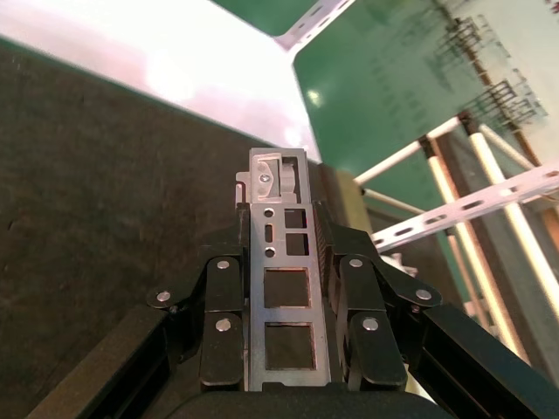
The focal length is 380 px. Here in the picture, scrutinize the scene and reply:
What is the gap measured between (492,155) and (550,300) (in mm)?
347

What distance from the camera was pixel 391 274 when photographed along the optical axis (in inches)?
4.70

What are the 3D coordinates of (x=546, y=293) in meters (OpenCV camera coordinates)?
(0.527, 0.168, 0.774)

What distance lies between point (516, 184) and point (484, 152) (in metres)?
0.533

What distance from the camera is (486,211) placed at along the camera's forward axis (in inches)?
18.32

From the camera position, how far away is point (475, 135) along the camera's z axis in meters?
0.948

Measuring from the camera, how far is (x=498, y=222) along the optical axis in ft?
2.803

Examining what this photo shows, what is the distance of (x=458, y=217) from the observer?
18.82 inches

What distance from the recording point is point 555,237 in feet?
4.319

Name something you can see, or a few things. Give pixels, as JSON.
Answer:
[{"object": "black container", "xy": [20, 219]}]

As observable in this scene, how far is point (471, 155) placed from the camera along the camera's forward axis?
0.969 meters

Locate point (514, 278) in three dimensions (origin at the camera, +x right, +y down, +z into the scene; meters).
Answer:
(0.483, 0.144, 0.802)

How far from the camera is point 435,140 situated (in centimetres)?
100.2

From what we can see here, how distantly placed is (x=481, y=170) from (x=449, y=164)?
7.2 centimetres
